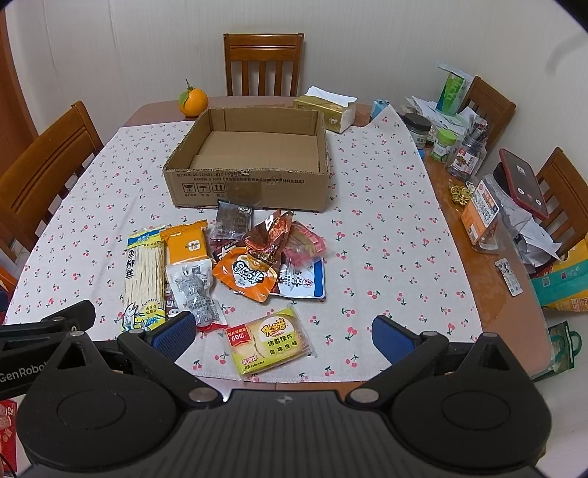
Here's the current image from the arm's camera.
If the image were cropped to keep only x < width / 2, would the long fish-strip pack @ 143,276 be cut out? No.
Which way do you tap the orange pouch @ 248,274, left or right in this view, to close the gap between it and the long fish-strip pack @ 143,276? Left.
